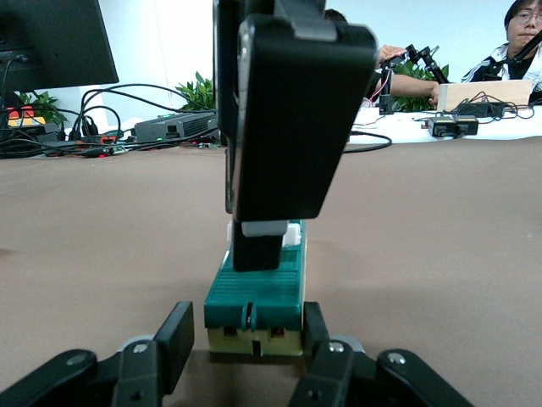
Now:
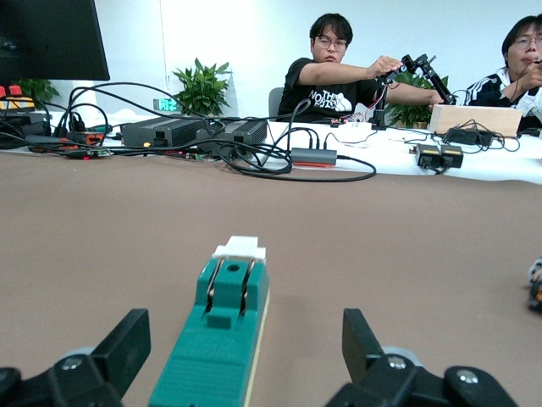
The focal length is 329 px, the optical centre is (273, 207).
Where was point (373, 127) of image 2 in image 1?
[381, 112]
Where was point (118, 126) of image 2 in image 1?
[129, 131]
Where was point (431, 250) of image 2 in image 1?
[463, 193]
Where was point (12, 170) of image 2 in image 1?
[32, 170]
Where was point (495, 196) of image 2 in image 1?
[519, 149]
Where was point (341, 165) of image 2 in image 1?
[355, 140]
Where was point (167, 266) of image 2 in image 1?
[197, 224]
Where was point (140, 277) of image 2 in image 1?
[171, 234]
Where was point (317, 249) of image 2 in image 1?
[346, 201]
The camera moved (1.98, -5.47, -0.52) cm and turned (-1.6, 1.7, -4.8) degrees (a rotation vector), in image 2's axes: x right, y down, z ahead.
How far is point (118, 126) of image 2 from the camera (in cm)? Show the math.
Same point in image 1: (129, 131)
Lens distortion: small
Corrected for the turn = (129, 131) rotated by (1.6, -1.7, 4.8) degrees = (124, 108)
Disparity in y = 108 − 126 = -18 px
Pixels from centre = 108 − 207 = -99 px
Depth = (focal length × move down − pixels from centre × move ahead) ÷ disparity = (329 × (-5.47) − (-99) × (-0.52)) ÷ (-18) = (-1799.63 − 51.48) ÷ (-18) = -1851.11 ÷ (-18) = 102.8 cm
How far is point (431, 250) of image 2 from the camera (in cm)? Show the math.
Same point in image 1: (463, 193)
Lens distortion: small
Corrected for the turn = (463, 193) rotated by (1.6, -1.7, 4.8) degrees = (451, 199)
Disparity in y = 199 − 250 = -51 px
Pixels from centre = 199 − 207 = -8 px
Depth = (focal length × move down − pixels from centre × move ahead) ÷ disparity = (329 × (-5.47) − (-8) × (-0.52)) ÷ (-51) = (-1799.63 − 4.16) ÷ (-51) = -1803.79 ÷ (-51) = 35.4 cm
